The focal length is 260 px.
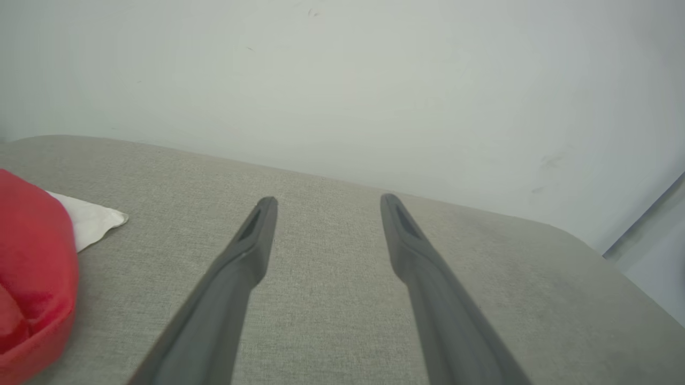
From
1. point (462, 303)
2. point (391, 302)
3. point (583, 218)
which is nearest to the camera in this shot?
point (462, 303)

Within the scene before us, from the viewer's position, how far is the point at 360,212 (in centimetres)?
38.7

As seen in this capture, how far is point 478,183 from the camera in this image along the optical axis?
0.724 meters

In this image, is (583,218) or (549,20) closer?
(549,20)

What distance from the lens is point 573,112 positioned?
643 millimetres

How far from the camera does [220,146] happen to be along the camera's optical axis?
0.600m

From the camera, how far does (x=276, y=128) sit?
0.591m

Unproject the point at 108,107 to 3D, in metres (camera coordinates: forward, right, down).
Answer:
(0.535, -0.488, -0.164)

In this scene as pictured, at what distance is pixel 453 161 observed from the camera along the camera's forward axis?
0.681 meters

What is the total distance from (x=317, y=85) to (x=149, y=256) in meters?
0.441

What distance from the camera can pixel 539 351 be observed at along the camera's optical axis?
25.7cm

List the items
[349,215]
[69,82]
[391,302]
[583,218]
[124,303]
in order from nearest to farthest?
1. [124,303]
2. [391,302]
3. [349,215]
4. [69,82]
5. [583,218]

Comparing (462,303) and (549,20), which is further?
(549,20)

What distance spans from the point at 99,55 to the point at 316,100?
1.405 feet

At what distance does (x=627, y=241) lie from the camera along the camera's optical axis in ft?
2.961

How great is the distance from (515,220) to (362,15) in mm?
528

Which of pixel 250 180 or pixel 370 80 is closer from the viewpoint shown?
pixel 250 180

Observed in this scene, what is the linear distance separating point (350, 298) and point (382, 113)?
449 millimetres

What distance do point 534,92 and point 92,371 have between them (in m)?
0.841

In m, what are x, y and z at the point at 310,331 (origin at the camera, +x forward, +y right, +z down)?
(0.214, -0.024, 0.122)

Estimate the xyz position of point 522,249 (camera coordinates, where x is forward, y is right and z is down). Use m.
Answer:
(0.427, 0.305, 0.110)

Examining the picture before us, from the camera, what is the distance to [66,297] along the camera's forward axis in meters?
0.163

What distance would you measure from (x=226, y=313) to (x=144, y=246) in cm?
23.5
